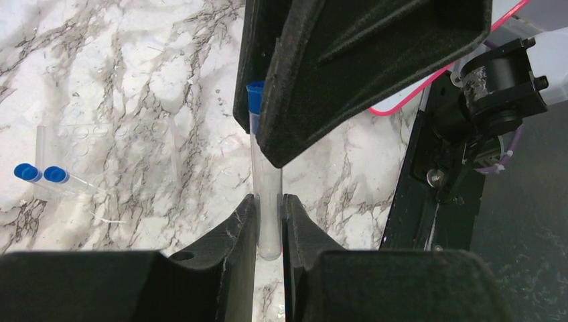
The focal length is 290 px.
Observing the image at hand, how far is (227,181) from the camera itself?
1.152 feet

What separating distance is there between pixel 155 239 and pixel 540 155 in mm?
579

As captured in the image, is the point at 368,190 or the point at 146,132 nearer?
the point at 146,132

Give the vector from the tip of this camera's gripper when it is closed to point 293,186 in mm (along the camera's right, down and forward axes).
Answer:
(15, 8, 218)

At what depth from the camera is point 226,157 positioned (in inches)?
14.15

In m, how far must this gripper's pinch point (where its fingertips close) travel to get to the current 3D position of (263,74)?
0.07

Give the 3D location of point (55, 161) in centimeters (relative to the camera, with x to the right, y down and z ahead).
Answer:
(-25.6, -0.3, 31.8)

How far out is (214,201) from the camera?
0.34m

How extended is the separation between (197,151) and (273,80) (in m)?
0.29

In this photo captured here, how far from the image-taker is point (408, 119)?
0.43 metres

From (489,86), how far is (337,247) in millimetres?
332

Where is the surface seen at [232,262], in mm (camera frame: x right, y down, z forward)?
(-13, 23, 67)

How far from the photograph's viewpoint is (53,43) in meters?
0.35

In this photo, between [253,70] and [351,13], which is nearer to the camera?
[351,13]

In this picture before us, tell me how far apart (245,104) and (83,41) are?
1.230 ft

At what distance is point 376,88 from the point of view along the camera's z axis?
0.10 m

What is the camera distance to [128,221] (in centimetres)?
31.7

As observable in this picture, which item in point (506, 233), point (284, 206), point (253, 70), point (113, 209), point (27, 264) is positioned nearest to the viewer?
point (27, 264)

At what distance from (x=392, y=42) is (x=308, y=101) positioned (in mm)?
33

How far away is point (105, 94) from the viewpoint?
0.35 metres

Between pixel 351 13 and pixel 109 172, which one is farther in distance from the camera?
pixel 109 172

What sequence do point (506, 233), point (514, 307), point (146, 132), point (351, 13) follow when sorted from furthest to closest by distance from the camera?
point (506, 233), point (514, 307), point (146, 132), point (351, 13)

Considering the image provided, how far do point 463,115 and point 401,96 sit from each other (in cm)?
8.9

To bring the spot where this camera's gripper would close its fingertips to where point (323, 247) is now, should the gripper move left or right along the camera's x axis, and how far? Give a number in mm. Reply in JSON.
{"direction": "right", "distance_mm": 18}

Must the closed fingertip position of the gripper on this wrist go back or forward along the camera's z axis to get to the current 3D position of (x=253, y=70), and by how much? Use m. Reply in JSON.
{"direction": "back", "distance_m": 0.044}

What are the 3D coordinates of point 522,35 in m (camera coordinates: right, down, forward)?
(0.436, -0.238, 0.531)

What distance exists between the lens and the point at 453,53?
0.299ft
